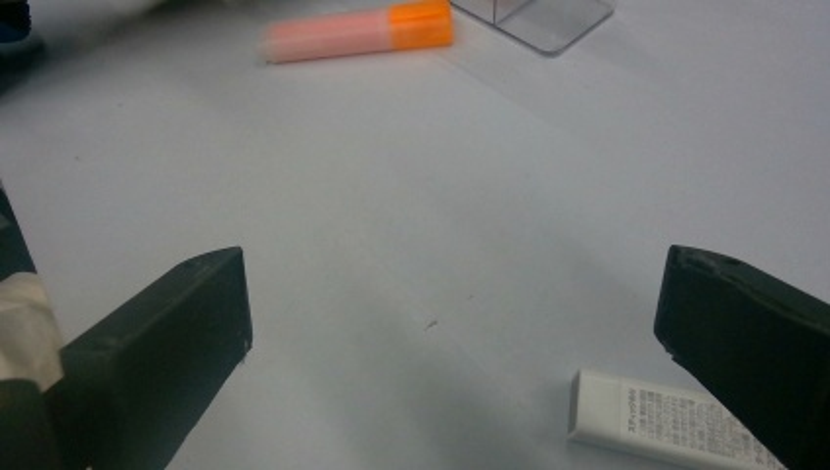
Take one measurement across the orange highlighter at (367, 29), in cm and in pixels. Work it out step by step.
Physical size ≈ 11.0 cm
Edge pixels: (263, 41), (450, 21)
Size in the image = √((450 − 263)² + (41 − 21)²) = 188 px
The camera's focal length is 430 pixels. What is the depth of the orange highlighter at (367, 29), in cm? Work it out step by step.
Distance = focal length × physical size ÷ size in the image = 430 × 11.0 ÷ 188 = 25.2 cm
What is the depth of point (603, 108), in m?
0.21
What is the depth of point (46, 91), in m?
0.27
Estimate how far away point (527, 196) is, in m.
0.19
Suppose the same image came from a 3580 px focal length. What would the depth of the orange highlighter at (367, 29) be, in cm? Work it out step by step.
Distance = focal length × physical size ÷ size in the image = 3580 × 11.0 ÷ 188 = 209.5 cm
